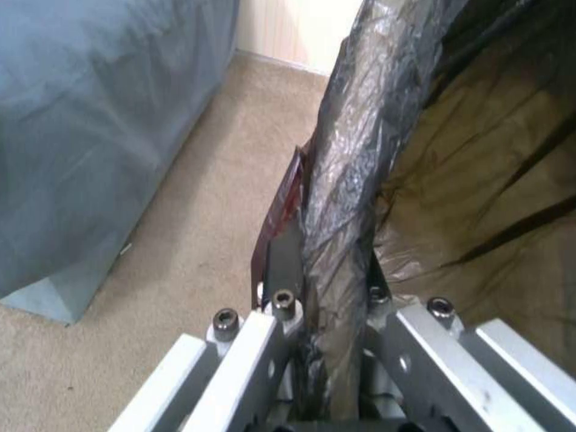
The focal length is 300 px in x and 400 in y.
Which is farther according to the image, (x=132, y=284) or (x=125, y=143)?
(x=132, y=284)

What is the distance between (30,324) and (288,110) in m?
0.613

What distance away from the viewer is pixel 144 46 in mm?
314

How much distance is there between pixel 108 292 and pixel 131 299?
1.52 inches

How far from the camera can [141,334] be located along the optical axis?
16.87 inches

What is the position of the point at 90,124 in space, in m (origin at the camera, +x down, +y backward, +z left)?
(-0.058, -0.246, 0.166)

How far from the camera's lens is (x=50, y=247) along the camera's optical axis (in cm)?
23.0

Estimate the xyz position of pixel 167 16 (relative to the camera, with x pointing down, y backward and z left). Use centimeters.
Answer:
(-18.0, -35.4, 14.5)

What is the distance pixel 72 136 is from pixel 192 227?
0.320 metres

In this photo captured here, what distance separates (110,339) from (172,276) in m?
0.109

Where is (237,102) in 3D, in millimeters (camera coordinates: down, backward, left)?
(-217, -761, 129)

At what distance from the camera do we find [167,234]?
20.81 inches

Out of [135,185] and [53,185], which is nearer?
[53,185]

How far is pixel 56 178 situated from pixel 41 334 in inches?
11.62

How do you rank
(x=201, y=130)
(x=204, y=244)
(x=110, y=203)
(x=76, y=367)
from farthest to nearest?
(x=201, y=130) → (x=204, y=244) → (x=76, y=367) → (x=110, y=203)

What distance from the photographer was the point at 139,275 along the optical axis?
18.90 inches

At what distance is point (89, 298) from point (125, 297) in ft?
0.159

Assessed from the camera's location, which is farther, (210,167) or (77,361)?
(210,167)

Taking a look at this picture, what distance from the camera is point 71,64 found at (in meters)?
0.234

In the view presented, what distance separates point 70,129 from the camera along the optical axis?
22.8 centimetres

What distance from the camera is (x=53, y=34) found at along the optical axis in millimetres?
235

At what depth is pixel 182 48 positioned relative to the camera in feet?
1.300

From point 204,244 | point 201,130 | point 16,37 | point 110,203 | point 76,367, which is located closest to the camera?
point 16,37
